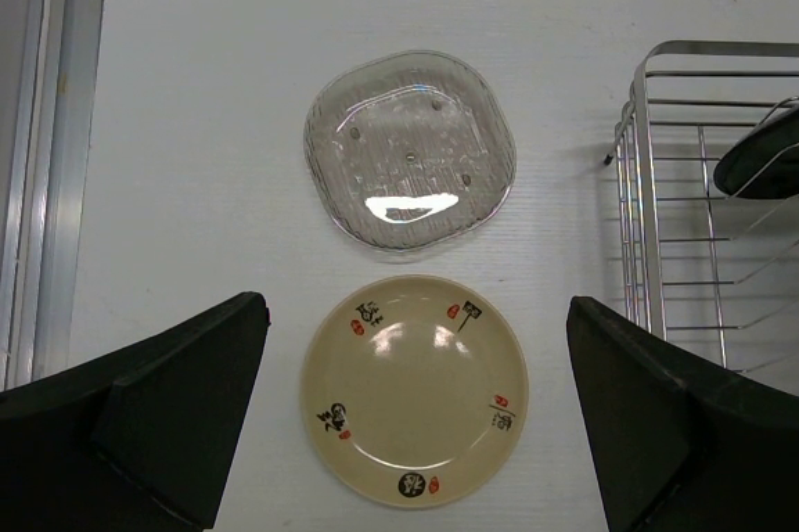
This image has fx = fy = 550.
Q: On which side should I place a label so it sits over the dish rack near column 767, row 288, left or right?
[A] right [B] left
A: A
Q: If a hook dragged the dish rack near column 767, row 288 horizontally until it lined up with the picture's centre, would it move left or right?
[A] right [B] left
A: B
